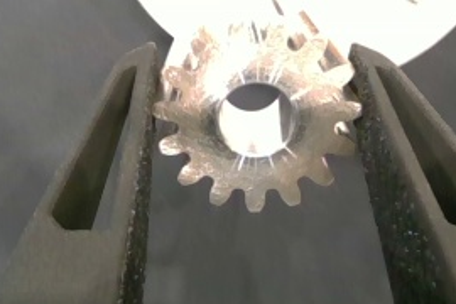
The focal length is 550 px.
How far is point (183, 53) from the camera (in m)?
0.107
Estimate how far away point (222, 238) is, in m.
0.207
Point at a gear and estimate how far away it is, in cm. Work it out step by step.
Location: (269, 54)
Opposite edges: (165, 96), (345, 134)
Size in the image = √((345 − 165)² + (134 − 96)²) = 184 px
True size ≈ 3.6 cm
Distance = focal length × true size ÷ size in the image = 550 × 3.6 ÷ 184 = 10.8 cm
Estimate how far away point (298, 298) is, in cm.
20.5
